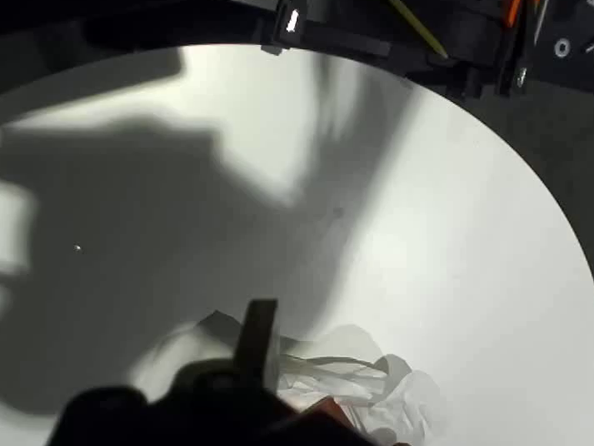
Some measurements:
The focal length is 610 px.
Quick one: depth of the point at (x=585, y=355)? Answer: roughly 30.8 in
the camera and the bag @ (x=397, y=413) more than 10 in apart? Answer: yes
Give the depth of the point at (x=225, y=329) relative to the camera. Answer: roughly 25.3 in
distance from camera to the point at (x=546, y=22)? Answer: roughly 25.2 in
i need the depth for the point at (x=356, y=202) Answer: roughly 25.5 in
Could you estimate how far the point at (x=439, y=129) is from the camera? Answer: roughly 25.7 in
What is the distance between the camera and the point at (x=319, y=70)? Answer: roughly 23.9 in
